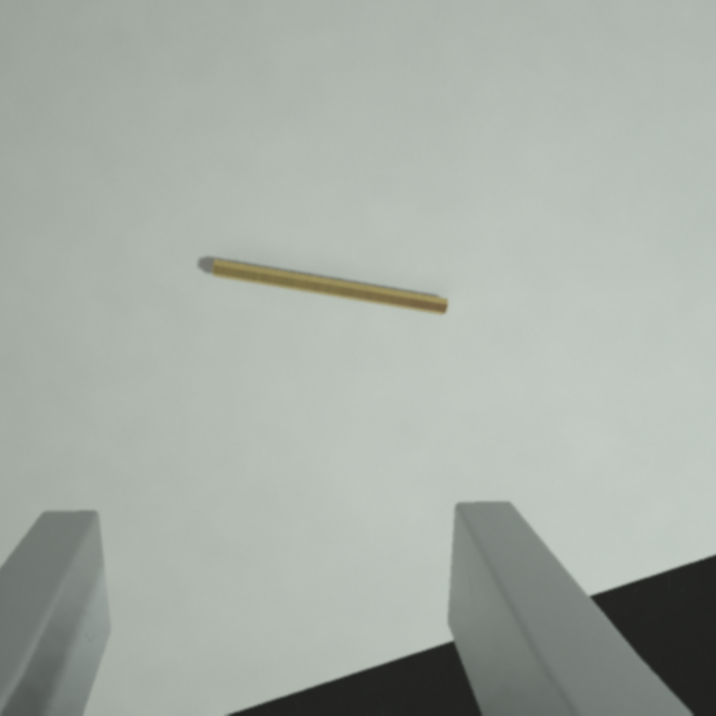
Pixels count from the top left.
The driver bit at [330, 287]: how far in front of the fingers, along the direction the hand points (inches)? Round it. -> 5 inches
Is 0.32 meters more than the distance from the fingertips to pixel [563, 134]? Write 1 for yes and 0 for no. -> 1
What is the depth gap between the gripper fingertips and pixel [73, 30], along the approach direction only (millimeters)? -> 124 millimeters
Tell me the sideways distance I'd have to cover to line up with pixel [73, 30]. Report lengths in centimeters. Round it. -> 5 centimeters to the left
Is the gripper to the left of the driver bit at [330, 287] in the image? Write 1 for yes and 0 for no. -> 1
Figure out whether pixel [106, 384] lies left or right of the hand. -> left
